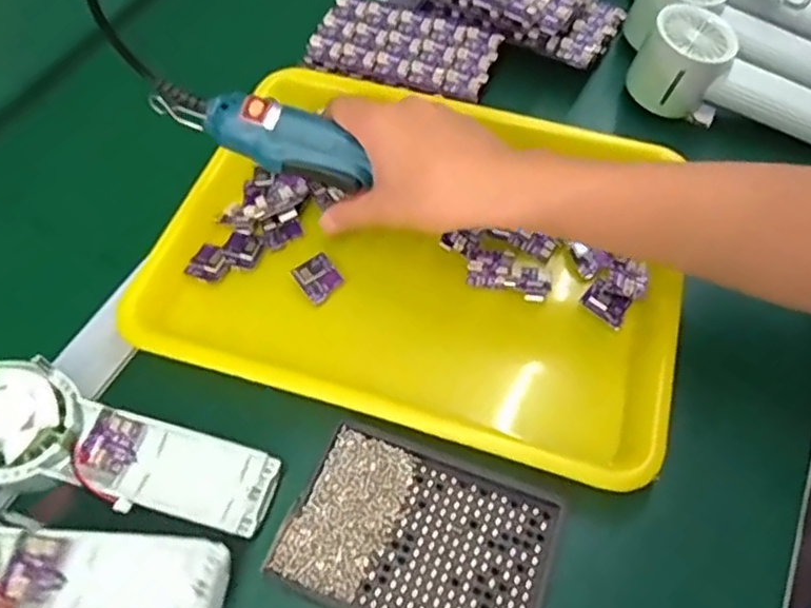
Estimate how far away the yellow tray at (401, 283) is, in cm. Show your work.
Edge pixels: (125, 290), (666, 455)
Actual span ≈ 39.1 cm
Apparent span = sqrt((666 - 125)^2 + (455 - 290)^2) = 566 px
Focal length ≈ 680 px
Depth = focal length * actual span / apparent span = 680 * 39.1 / 566 = 47.0 cm
